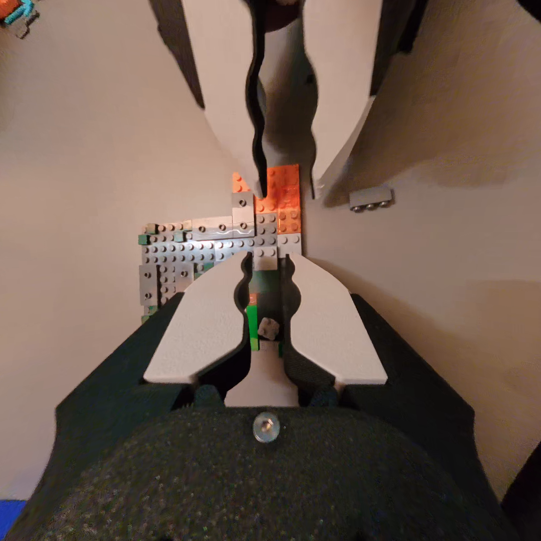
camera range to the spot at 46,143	21.1 cm.
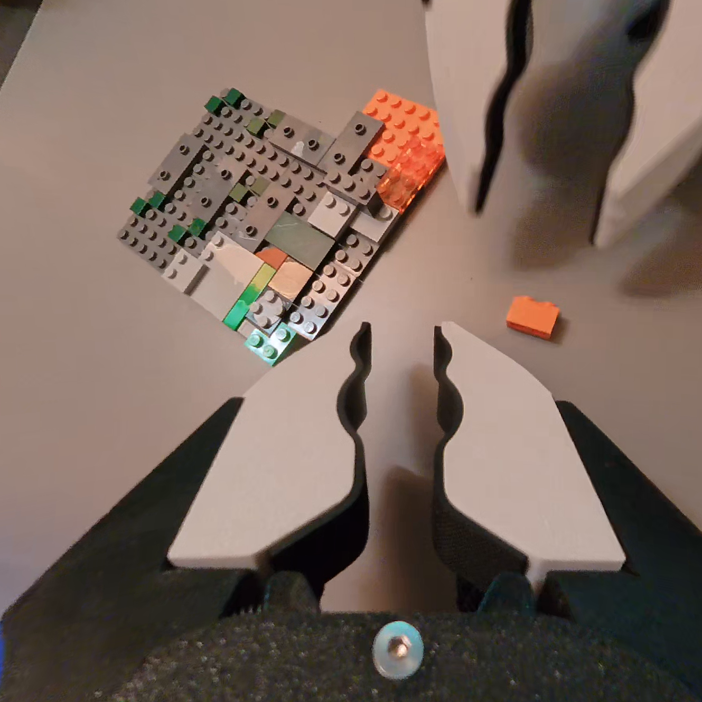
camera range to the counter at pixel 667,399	12.7 cm.
